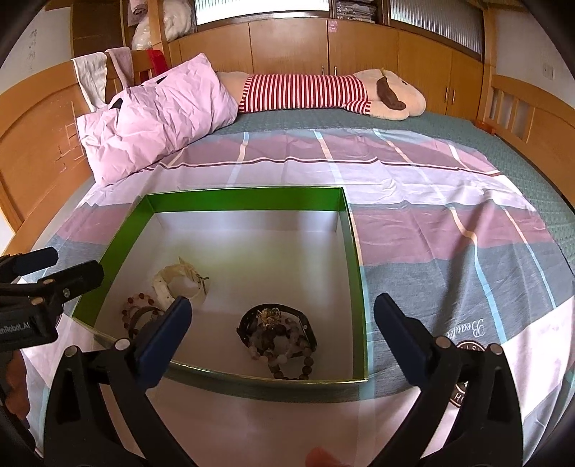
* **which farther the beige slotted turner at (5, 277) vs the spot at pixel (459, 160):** beige slotted turner not visible
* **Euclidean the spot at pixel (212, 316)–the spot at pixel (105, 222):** 0.359 m
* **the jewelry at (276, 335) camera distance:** 0.191 m
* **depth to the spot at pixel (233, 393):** 0.161 m
